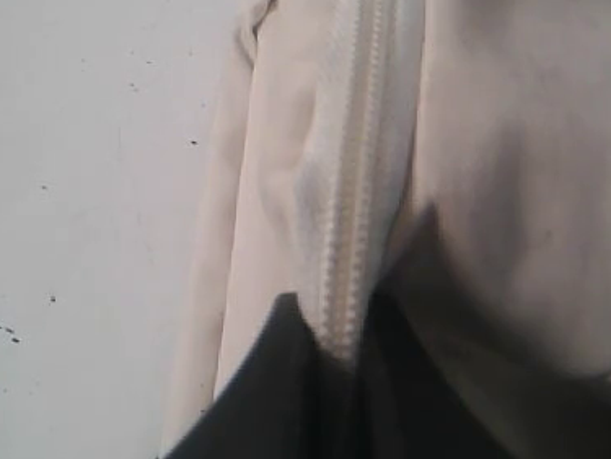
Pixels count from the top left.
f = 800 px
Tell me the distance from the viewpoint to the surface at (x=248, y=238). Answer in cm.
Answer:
The camera is 28.4 cm from the surface at (x=248, y=238).
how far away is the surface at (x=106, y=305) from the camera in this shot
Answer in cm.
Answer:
It's roughly 27.1 cm from the lens.
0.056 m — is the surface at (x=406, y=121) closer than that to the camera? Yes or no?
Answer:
no
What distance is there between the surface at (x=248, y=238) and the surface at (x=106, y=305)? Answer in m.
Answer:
Somewhere around 0.052 m.
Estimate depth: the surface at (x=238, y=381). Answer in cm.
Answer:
About 9.3 cm from the camera.
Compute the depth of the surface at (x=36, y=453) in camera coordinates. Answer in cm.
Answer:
Around 25.3 cm.
